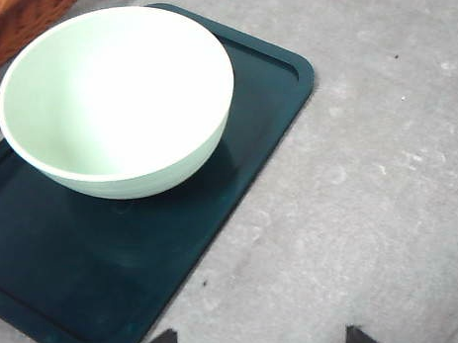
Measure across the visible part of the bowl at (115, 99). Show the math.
True size ≈ 13.3 cm
Opposite edges: (3, 78), (226, 122)
Apparent size = sqrt((226 - 3)^2 + (122 - 78)^2) = 227 px
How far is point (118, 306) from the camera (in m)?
0.259
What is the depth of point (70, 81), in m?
0.295
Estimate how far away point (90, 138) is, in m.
0.302
